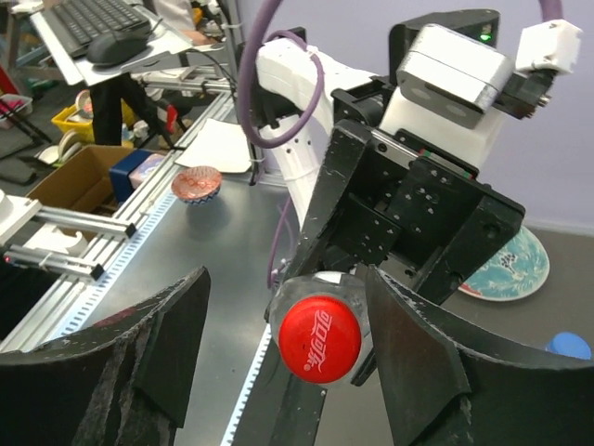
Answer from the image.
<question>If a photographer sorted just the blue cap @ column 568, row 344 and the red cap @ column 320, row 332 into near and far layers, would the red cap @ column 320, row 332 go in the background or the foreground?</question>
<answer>the foreground</answer>
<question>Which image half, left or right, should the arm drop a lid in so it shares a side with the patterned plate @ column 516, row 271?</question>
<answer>right</answer>
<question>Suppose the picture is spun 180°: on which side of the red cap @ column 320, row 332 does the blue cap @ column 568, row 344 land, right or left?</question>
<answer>left</answer>
